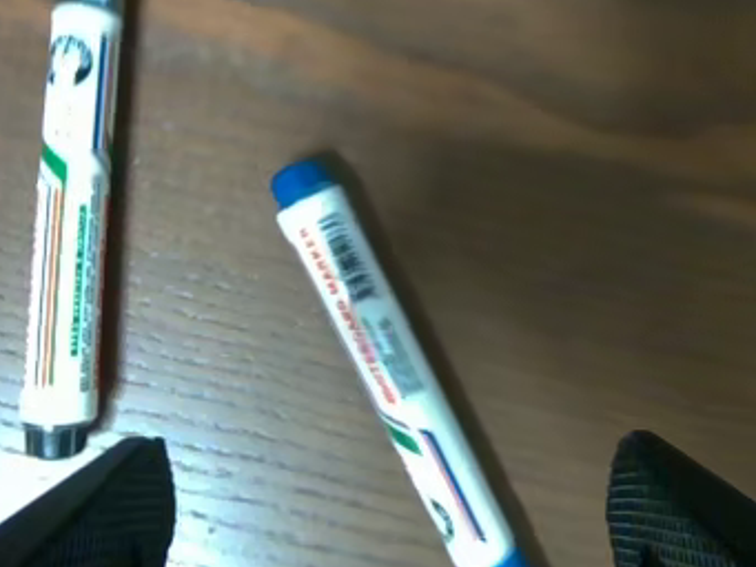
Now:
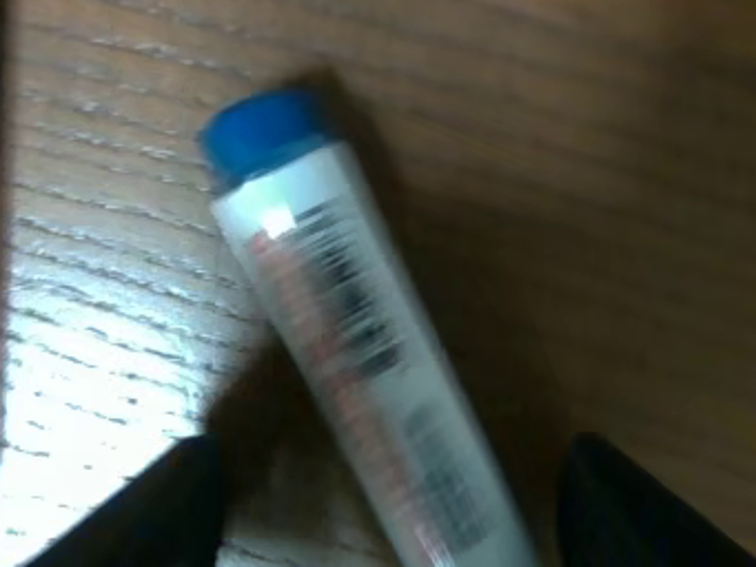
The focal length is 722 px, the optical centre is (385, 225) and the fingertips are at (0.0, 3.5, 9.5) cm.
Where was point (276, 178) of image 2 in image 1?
[308, 201]
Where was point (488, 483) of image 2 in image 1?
[420, 364]
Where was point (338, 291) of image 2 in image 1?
[343, 256]
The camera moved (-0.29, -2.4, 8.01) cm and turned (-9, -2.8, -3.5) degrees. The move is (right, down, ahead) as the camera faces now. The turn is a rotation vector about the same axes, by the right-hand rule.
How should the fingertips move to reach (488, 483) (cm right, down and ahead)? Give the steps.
In image 1: (420, 364)
Lens distortion: small
Corrected for the turn = (420, 364) rotated by (9, 2.8, 3.5) degrees = (450, 252)
Disparity in y = 252 − 483 = -231 px
Pixels from centre = 252 − 225 = 27 px
Depth = (focal length × move down − pixels from centre × move ahead) / disparity = (722 × (-2.4) − 27 × 8.01) / (-231) = (-1732.8 − 216.27) / (-231) = -1949.07 / (-231) = 8.4 cm
Right of the camera = (x − centre x) × depth / focal length = (488 − 385) × 8.4 / 722 = 1.2 cm
Down from the camera = (y − centre y) × depth / focal length = (483 − 225) × 8.4 / 722 = 3.0 cm
Offset = (right, down, depth) − fingertips = (1.2, 3.0, 8.4) − (0.0, 3.5, 9.5) = (1.2, -0.5, -1.1) cm
Would closing now pinch that exact spot? yes
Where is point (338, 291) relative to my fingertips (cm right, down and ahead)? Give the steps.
In image 1: (343, 256)
Lens distortion: small
Corrected for the turn = (343, 256) rotated by (9, 2.8, 3.5) degrees = (380, 141)
Disparity in y = 141 − 291 = -150 px
Pixels from centre = 141 − 225 = -84 px
Depth = (focal length × move down − pixels from centre × move ahead) / disparity = (722 × (-2.4) − (-84) × 8.01) / (-150) = (-1732.8 − (-672.84)) / (-150) = -1059.96 / (-150) = 7.1 cm
Right of the camera = (x − centre x) × depth / focal length = (338 − 385) × 7.1 / 722 = -0.5 cm
Down from the camera = (y − centre y) × depth / focal length = (291 − 225) × 7.1 / 722 = 0.6 cm
Offset = (right, down, depth) − fingertips = (-0.5, 0.6, 7.1) − (0.0, 3.5, 9.5) = (-0.5, -2.9, -2.4) cm
Would closing now pinch that exact spot? no
